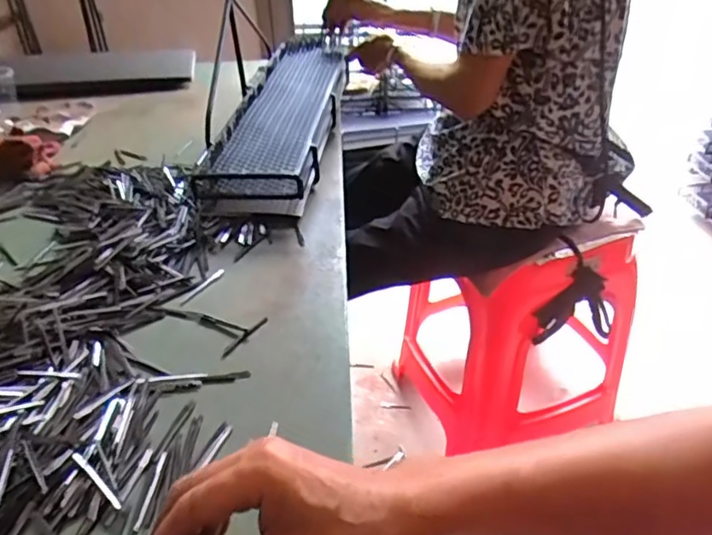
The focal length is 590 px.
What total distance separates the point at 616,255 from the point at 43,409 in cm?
87.7

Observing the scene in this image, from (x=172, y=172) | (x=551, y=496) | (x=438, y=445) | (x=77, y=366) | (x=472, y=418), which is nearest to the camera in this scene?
(x=551, y=496)

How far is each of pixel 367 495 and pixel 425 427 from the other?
3.426 feet

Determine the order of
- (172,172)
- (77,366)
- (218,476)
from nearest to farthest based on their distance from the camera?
(218,476) → (77,366) → (172,172)

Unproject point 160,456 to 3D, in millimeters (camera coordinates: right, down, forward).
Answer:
(-162, 157, 485)

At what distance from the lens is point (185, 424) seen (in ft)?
1.686

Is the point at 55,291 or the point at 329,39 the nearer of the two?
the point at 55,291

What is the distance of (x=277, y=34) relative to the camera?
217.0cm

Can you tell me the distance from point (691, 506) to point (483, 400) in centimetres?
76.4

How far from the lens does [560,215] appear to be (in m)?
0.896

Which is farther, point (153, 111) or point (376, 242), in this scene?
point (153, 111)

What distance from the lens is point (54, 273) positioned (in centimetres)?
68.1

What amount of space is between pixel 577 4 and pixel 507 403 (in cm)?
67.2

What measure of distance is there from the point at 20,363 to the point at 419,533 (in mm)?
431

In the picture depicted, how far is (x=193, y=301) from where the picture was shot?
0.657 meters

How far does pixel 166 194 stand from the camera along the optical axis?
82.0 centimetres

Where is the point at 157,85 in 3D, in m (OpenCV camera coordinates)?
(-0.427, -0.392, 1.258)

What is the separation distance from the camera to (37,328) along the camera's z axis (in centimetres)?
57.7

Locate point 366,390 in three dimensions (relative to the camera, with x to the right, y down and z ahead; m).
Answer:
(0.025, 0.285, 1.351)

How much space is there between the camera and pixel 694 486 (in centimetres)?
32.3

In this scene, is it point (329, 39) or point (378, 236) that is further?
point (329, 39)

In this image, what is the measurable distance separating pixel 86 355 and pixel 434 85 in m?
0.585

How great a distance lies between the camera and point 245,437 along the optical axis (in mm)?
503
